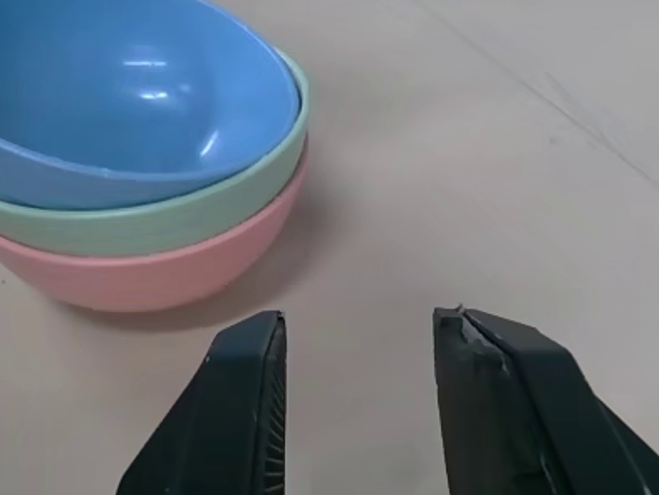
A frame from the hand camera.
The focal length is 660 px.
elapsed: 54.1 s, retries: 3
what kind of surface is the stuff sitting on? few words a plain, pale, flat surface
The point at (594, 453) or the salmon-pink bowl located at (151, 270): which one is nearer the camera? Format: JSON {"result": "point at (594, 453)"}
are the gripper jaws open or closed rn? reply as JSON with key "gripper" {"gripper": "open"}
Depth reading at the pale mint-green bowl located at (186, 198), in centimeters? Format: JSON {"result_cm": 19.8}
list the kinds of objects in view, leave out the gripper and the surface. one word bowls
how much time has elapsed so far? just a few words 54.1 s
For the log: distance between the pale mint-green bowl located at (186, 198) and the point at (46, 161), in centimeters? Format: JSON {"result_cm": 4.1}
